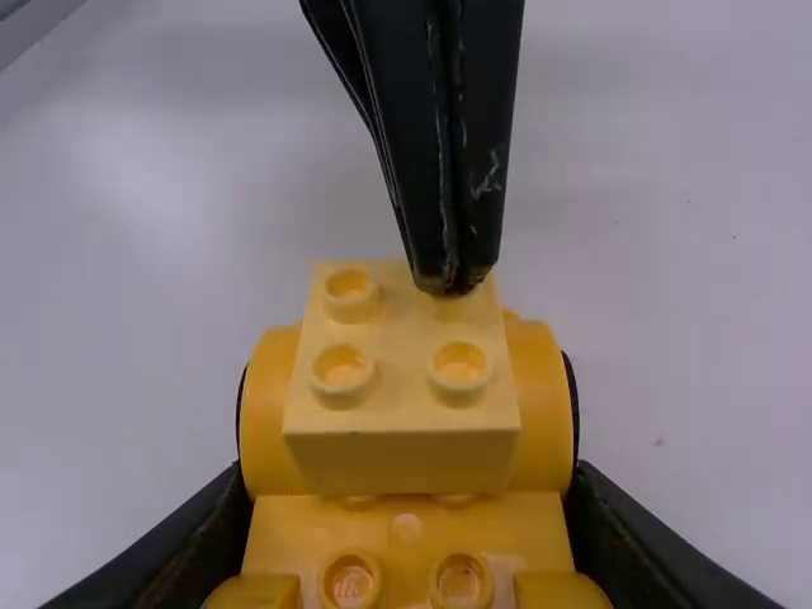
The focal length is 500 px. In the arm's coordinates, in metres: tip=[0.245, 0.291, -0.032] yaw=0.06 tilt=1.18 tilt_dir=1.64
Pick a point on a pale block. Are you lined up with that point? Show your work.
Pale block: at (402, 444)
Going straight down, the gripper lands at: (411, 492)
Gap right in the picture ~ 0.001 m
Gap up in the picture ~ -0.006 m, ignoring height (the point only appears above the landing spot because of the viewpoint)
Picture right, in the arm's axes = (cos(yaw), sin(yaw)) = (cos(0.06), sin(0.06)) = (0.998, 0.060)
Picture up, in the arm's axes = (-sin(yaw), cos(yaw)) = (-0.060, 0.998)
Move = gap right * picture right + gap up * picture up = 0.001 * (0.998, 0.060) + (-0.006) * (-0.060, 0.998) = (0.001, -0.006) m
New position = tip + move = (0.245, 0.291) + (0.001, -0.006) = (0.246, 0.285) m
Distance to move = sqrt(0.001**2 + (-0.006)**2) = 0.006 m
Lined up (within 0.02 m)? 0.006 < 0.02, so yes
